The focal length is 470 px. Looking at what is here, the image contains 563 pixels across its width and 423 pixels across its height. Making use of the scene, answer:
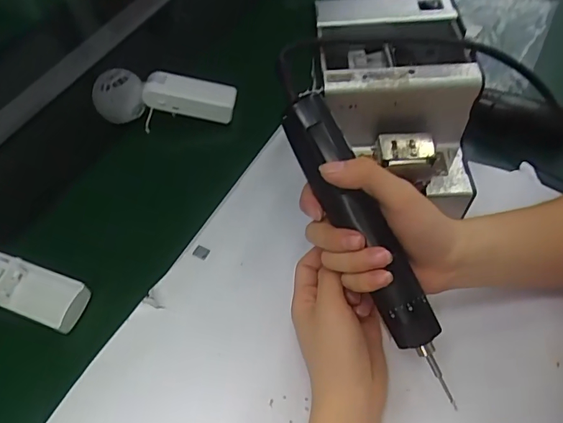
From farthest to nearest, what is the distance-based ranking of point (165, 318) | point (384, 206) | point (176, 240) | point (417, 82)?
point (176, 240) > point (165, 318) > point (417, 82) > point (384, 206)

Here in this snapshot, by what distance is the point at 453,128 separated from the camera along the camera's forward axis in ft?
1.31

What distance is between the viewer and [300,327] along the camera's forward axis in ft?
1.15

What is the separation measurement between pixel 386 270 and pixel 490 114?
0.922 feet

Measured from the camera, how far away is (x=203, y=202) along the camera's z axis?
688mm

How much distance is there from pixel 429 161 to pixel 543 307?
6.58 inches

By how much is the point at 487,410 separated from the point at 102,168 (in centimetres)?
54.1

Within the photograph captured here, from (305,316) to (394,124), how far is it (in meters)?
0.18

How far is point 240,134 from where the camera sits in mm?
596

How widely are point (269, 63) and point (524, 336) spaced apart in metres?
0.88

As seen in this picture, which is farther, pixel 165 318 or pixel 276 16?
pixel 276 16

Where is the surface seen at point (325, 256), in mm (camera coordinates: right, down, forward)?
(32, 33, 344)

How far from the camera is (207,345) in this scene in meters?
0.39

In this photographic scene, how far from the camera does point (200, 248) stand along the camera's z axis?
0.46 m

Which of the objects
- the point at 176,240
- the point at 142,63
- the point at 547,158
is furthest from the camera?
the point at 142,63

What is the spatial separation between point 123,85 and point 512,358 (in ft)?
1.63

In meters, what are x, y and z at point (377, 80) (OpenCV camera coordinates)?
(0.073, -0.099, 0.365)

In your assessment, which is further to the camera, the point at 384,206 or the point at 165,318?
the point at 165,318

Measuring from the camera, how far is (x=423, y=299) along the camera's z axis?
0.33m

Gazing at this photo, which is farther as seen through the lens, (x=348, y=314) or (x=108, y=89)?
(x=108, y=89)

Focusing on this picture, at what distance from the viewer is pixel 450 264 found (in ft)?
1.11

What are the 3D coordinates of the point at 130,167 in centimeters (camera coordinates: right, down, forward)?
(-21.1, -6.1, 64.8)

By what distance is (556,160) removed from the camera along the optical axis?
0.51 meters
